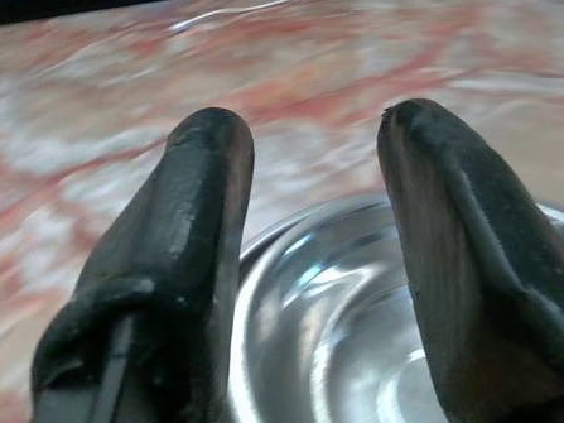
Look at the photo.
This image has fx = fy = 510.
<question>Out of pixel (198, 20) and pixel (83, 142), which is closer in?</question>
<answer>pixel (83, 142)</answer>
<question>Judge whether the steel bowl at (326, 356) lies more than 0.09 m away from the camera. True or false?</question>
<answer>true</answer>
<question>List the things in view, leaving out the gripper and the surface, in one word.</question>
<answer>Dish</answer>
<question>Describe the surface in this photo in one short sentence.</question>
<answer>It is a glossy surface with a marble-like pattern of red, cream and white.</answer>
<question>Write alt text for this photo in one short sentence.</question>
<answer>Two dark gripper fingers reach over a shiny round metal dish on a marble-patterned surface.</answer>
